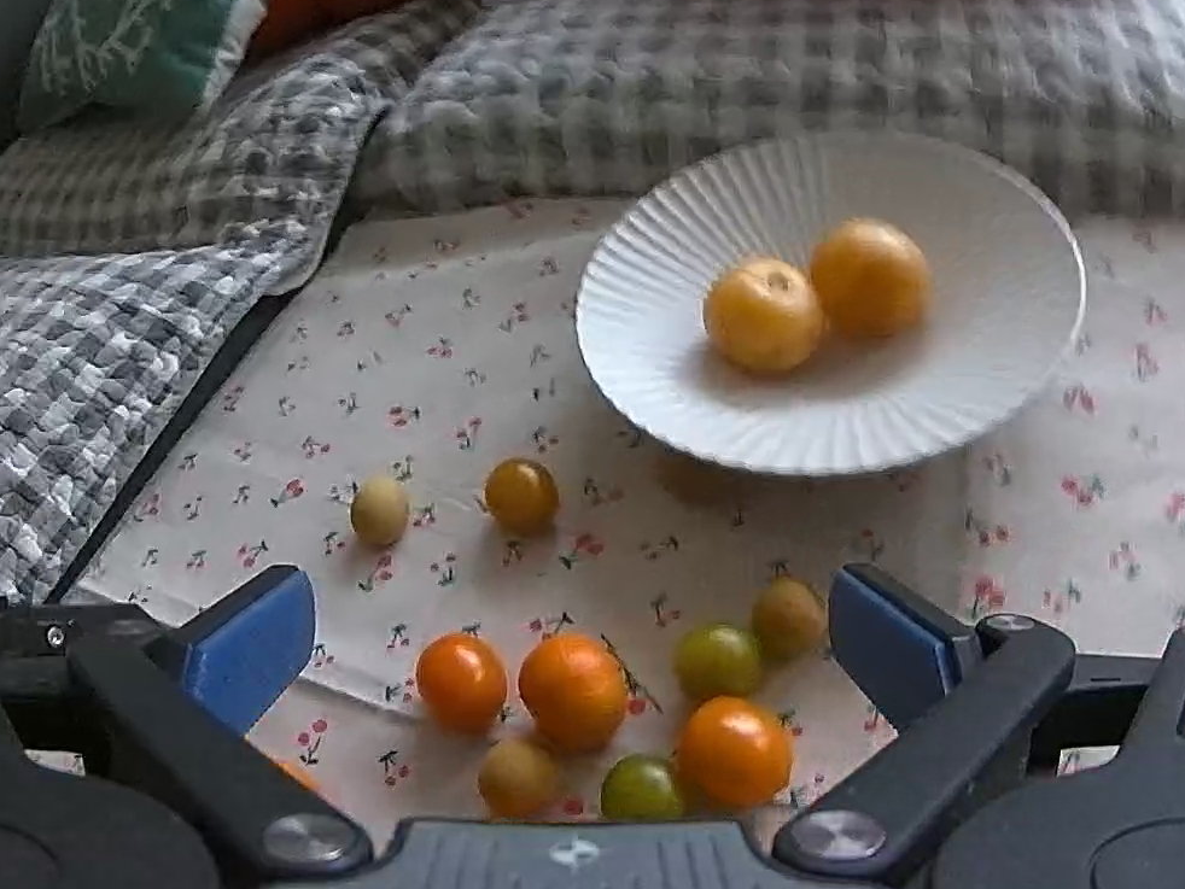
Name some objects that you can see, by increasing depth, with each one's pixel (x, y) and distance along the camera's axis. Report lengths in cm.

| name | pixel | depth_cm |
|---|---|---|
| yellow orange fruit | [734, 753] | 24.1 |
| yellow orange fruit | [518, 778] | 25.8 |
| yellow orange fruit | [573, 688] | 26.6 |
| yellow orange fruit | [462, 682] | 28.5 |
| white plate | [1008, 272] | 34.2 |
| yellow orange fruit | [520, 495] | 34.4 |
| yellow orange fruit | [869, 279] | 34.6 |
| yellow orange fruit | [764, 316] | 34.7 |
| small brown round fruit | [379, 508] | 36.1 |

